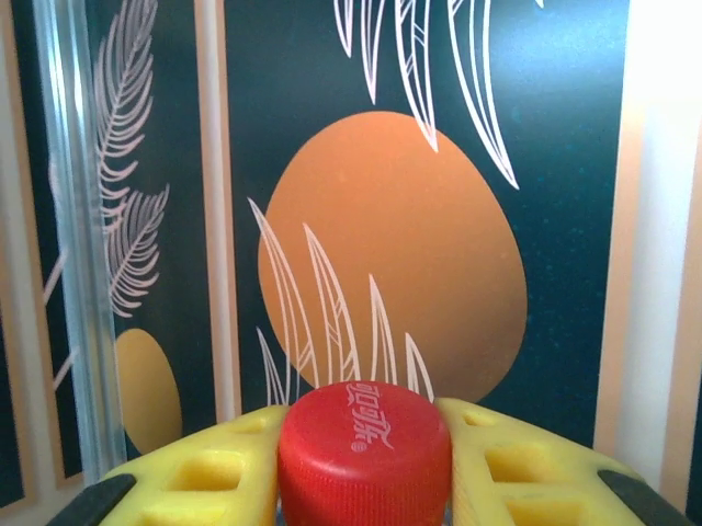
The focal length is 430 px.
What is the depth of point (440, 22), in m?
0.27
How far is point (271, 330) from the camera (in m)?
0.39
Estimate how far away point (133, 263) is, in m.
0.53
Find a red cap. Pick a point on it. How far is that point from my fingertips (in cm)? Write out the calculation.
Where the fingertips would meet: at (360, 427), depth ≈ 9.3 cm
Red cap: at (364, 448), depth ≈ 6.8 cm
Forward = object depth - fingertip depth = 6.8 - 9.3 = -2.5 cm
Right of the fingertips ≈ 0.0 cm
Down from the fingertips ≈ -0.6 cm
Distance = sqrt(forward^2 + right^2 + down^2) = sqrt((-2.5)^2 + 0.0^2 + (-0.6)^2) = 2.6 cm
